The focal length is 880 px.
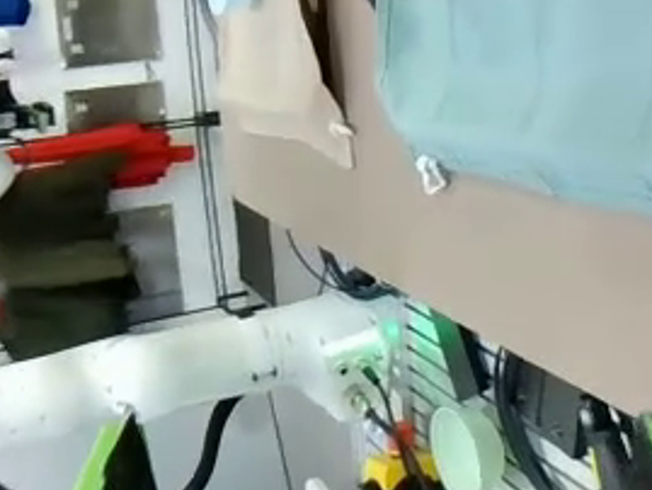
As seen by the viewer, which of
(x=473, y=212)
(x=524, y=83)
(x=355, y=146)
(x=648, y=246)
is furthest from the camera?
(x=355, y=146)

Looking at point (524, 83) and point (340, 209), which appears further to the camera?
point (340, 209)

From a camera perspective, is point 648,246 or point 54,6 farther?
point 54,6

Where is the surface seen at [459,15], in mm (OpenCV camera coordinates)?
(91, -157, 584)

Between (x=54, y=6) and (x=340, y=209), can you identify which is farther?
(x=54, y=6)

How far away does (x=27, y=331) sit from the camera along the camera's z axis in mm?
4223

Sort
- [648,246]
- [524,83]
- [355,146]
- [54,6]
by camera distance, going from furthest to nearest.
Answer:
[54,6] > [355,146] > [524,83] > [648,246]

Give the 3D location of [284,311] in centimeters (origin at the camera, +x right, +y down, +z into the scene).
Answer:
(-5.7, 9.1, 120.1)

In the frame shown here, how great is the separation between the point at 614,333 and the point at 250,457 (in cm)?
445.4

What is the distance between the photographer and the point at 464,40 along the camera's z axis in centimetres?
58.6

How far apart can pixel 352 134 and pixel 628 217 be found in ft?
1.28

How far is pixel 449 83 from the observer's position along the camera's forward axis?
61.0 centimetres

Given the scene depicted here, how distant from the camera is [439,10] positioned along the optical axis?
606 millimetres

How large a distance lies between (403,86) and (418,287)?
18.0cm

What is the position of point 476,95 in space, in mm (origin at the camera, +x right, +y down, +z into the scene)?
(100, -100, 578)

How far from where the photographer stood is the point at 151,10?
13.658ft

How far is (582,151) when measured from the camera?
46.6 cm

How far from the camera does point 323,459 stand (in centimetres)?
410.5

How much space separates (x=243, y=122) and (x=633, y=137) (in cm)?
78.5

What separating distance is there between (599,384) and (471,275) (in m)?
0.16

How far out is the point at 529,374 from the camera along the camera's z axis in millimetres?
858

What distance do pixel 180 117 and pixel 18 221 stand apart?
3.143 feet

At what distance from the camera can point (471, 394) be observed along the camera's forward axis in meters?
0.98
